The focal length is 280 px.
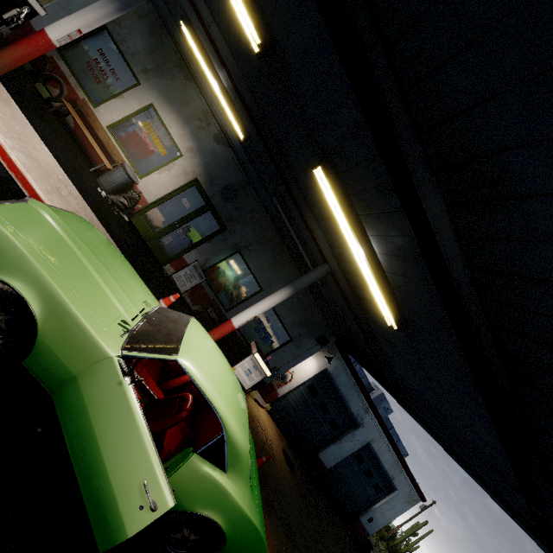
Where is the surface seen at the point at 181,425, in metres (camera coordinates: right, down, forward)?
(-1.31, 2.07, 3.84)

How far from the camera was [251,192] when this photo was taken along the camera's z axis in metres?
9.47

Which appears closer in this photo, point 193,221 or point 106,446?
point 106,446

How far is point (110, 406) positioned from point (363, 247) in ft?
12.2

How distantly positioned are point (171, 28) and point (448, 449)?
41.6ft

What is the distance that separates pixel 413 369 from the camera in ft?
18.2

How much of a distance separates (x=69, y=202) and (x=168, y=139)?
4.61 m

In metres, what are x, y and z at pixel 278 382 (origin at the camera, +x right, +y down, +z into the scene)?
(0.09, 4.47, 11.69)

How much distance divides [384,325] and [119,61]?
34.2 ft

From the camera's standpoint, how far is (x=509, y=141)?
5.61ft

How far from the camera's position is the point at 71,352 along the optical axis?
250 centimetres

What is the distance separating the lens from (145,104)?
27.9 feet

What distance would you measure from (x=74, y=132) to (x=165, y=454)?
945cm

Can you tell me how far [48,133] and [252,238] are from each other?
598cm

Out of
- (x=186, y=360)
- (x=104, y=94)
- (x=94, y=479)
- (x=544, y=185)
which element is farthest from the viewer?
(x=104, y=94)

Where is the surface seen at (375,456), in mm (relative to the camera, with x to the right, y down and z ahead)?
(4867, 8862, 13602)

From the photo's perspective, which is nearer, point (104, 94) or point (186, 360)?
point (186, 360)

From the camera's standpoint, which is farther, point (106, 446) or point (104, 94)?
point (104, 94)

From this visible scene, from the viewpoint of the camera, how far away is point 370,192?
11.4ft

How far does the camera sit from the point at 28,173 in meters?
4.56

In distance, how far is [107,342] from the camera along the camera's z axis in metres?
2.67

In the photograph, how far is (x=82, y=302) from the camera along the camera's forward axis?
266 centimetres

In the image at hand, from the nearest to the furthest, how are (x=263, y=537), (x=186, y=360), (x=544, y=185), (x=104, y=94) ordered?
(x=544, y=185)
(x=186, y=360)
(x=263, y=537)
(x=104, y=94)
